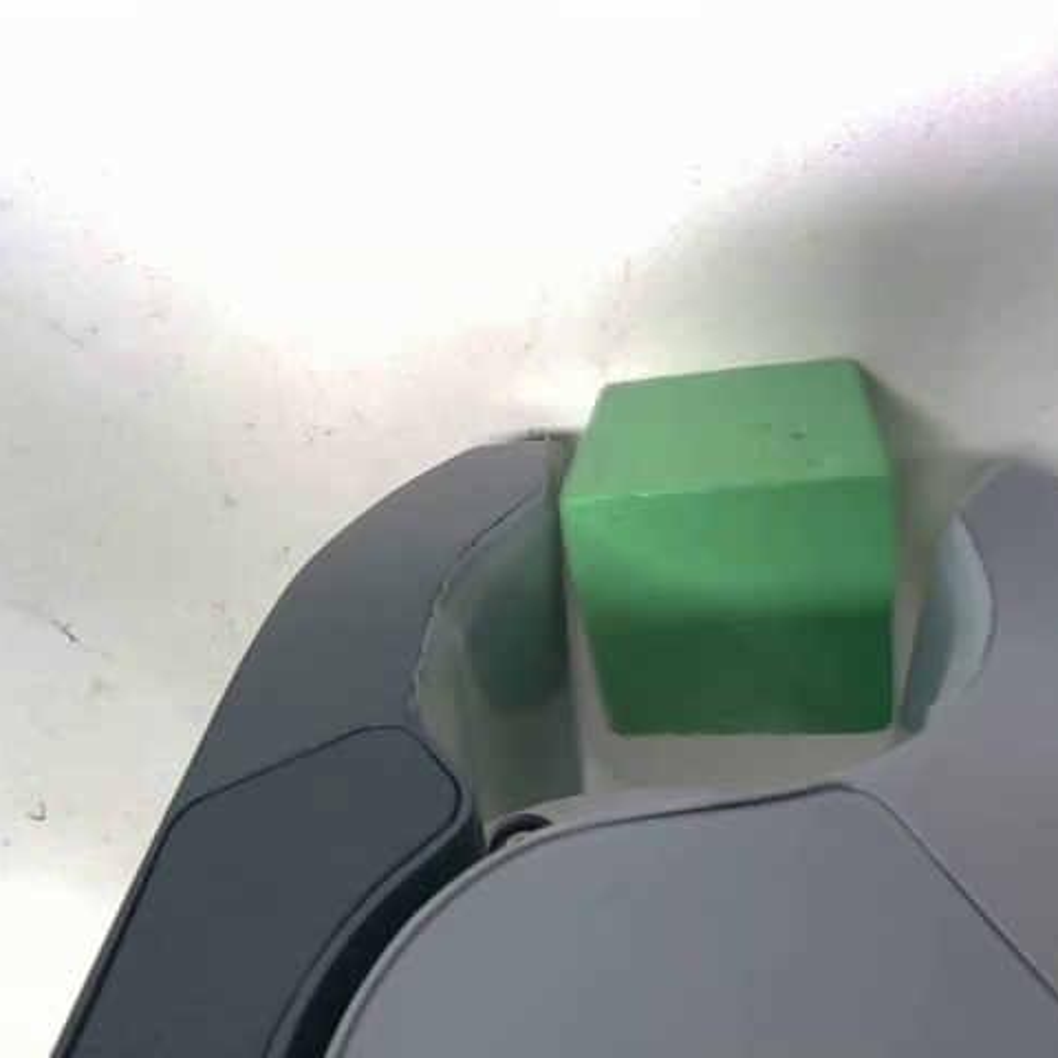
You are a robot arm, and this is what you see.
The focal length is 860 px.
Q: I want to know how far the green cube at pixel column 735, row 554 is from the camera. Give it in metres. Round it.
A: 0.10 metres
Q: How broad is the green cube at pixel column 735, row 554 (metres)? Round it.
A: 0.04 metres
